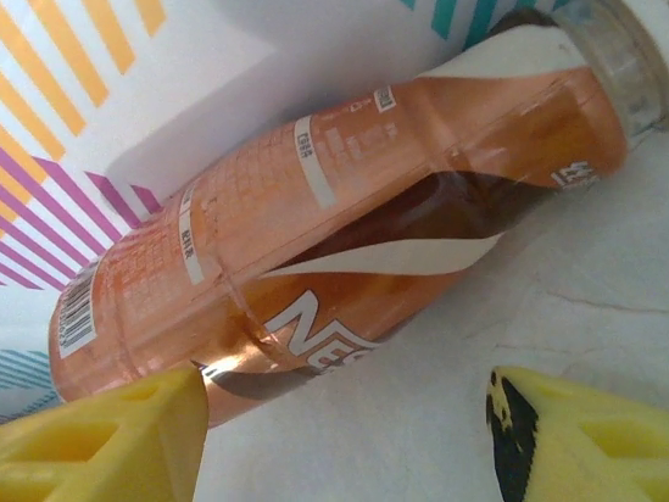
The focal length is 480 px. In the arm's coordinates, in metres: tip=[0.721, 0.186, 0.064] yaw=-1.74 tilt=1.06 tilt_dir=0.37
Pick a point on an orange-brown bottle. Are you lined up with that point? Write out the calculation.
Orange-brown bottle: pixel (279, 267)
Where the gripper would land if lowered straight down: (444, 393)
Error right in the picture ≈ -0.001 m
Error up in the picture ≈ 0.021 m
Picture right, in the arm's axes = (cos(yaw), sin(yaw)) = (cos(-1.74), sin(-1.74)) = (-0.168, -0.986)
Picture up, in the arm's axes = (-sin(yaw), cos(yaw)) = (0.986, -0.168)
Move = error right * picture right + error up * picture up = -0.001 * (-0.168, -0.986) + 0.021 * (0.986, -0.168) = (0.021, -0.003) m
New position = tip + move = (0.721, 0.186) + (0.021, -0.003) = (0.742, 0.183) m
Length of the move = sqrt(0.021^2 + (-0.003)^2) = 0.021 m
Lined up (within 0.02 m)? 0.021 >= 0.02, so no
